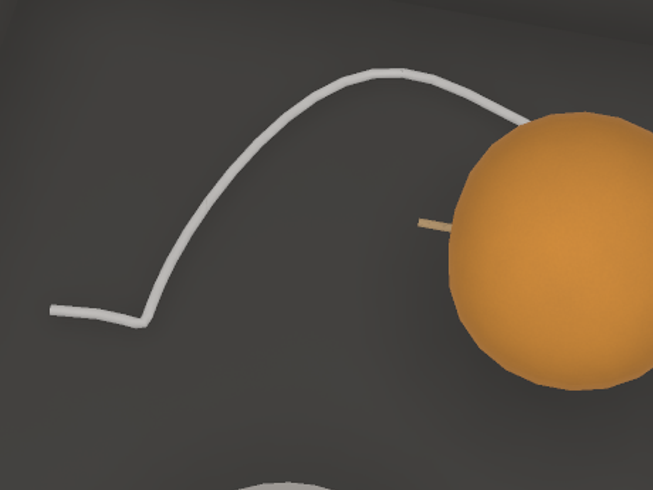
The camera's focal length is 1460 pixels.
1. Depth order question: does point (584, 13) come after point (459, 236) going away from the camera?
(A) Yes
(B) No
A
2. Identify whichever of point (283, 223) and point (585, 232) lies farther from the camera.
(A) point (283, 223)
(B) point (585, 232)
A
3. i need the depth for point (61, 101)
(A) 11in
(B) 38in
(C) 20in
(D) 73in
C
